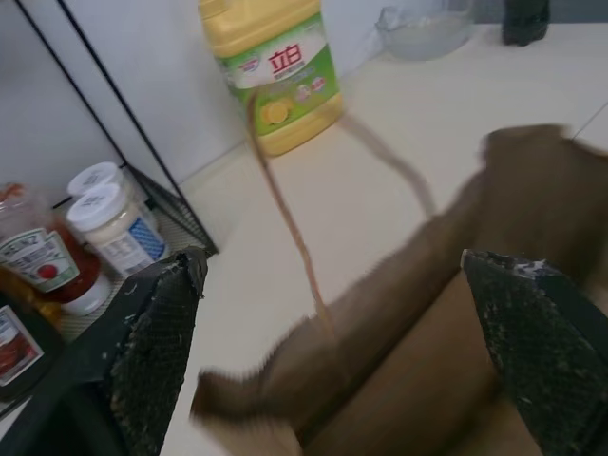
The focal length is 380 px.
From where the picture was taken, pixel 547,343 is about 6.9 cm away.
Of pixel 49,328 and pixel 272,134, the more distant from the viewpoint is pixel 272,134.
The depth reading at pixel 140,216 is 38.6 cm.
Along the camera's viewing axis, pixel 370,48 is 70.5 cm out.
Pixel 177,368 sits 7.9 cm from the camera.
